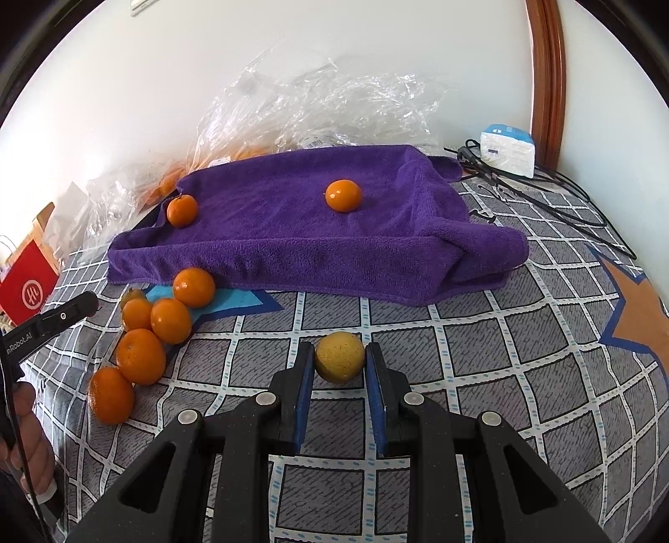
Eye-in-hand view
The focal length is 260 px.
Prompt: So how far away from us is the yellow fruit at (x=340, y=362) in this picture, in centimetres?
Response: 10.3

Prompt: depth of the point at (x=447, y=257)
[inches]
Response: 5.5

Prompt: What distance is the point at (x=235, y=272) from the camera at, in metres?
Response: 0.178

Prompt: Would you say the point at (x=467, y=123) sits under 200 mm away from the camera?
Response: no

